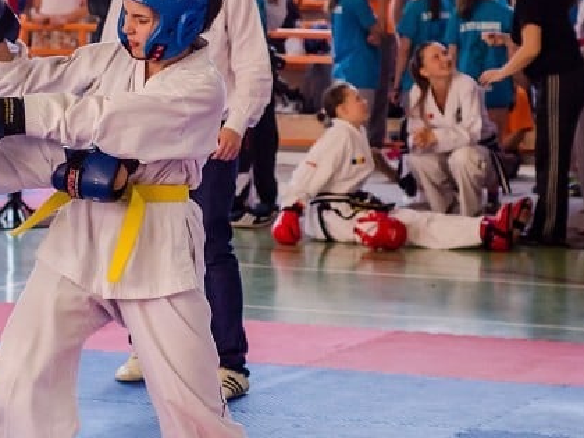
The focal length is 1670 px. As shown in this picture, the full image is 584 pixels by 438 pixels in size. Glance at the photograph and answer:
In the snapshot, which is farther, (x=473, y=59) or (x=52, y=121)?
(x=473, y=59)

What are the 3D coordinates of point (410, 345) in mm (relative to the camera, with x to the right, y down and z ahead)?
(525, 561, 7470)

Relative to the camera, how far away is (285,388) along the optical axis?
6567 mm

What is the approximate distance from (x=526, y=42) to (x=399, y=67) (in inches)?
97.1

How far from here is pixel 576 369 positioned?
703 centimetres

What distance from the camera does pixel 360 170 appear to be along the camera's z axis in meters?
10.5

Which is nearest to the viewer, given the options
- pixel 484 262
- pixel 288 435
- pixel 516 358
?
pixel 288 435

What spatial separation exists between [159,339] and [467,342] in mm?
3609

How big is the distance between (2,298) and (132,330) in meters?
4.40

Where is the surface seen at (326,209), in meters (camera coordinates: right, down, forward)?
(0.21, -0.06, 10.51)

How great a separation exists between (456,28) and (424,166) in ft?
4.96

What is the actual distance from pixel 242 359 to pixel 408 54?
21.1 ft

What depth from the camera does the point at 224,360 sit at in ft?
21.0

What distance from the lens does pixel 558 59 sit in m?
10.3

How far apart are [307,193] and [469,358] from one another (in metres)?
3.46

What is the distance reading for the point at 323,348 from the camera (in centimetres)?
738

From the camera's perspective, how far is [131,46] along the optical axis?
411 cm

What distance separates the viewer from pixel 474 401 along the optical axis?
21.1ft

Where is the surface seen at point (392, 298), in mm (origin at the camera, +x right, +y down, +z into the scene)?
(516, 408, 8666)

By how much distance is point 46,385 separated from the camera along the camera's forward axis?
409 centimetres

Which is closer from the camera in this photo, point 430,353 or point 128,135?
point 128,135

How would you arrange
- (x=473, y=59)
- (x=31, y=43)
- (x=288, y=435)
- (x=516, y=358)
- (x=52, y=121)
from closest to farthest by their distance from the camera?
(x=52, y=121)
(x=288, y=435)
(x=516, y=358)
(x=473, y=59)
(x=31, y=43)

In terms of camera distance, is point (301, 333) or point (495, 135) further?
point (495, 135)
